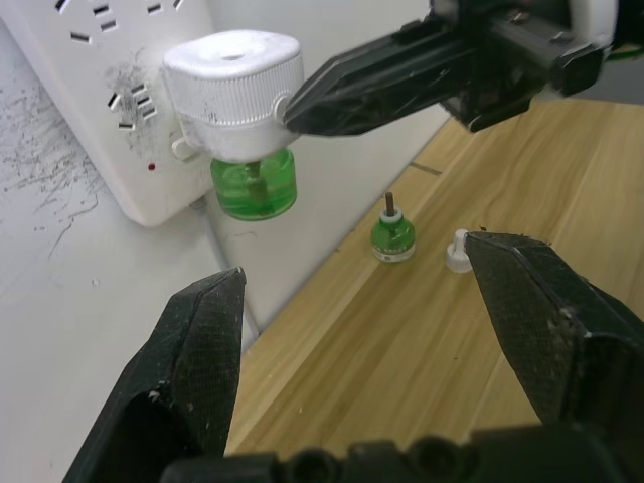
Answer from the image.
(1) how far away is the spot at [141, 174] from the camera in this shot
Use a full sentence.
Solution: The spot at [141, 174] has a depth from the camera of 20.9 cm.
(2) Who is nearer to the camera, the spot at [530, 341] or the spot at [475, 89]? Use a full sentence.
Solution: Looking at the spot at [530, 341] and the spot at [475, 89], the camera sits closer to the spot at [530, 341].
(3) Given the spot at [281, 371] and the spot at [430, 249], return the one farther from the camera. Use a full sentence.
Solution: Between the spot at [430, 249] and the spot at [281, 371], the one that lies farther from the camera is the spot at [430, 249].
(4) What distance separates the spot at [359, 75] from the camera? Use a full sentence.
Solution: The distance from the camera to the spot at [359, 75] is 14.1 cm.
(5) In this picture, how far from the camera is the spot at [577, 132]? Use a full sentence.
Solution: From the viewpoint of this photo, the spot at [577, 132] is 45.8 cm away.
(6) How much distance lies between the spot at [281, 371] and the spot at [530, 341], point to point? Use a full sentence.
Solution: The spot at [530, 341] lies at a distance from the spot at [281, 371] of about 26.9 cm.
